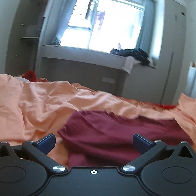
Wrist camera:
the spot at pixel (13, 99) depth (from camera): 45 cm
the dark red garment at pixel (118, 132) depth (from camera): 37 cm
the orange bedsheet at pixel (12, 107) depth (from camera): 37 cm
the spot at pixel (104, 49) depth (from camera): 238 cm
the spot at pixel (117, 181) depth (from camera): 5 cm
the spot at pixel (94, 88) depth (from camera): 237 cm
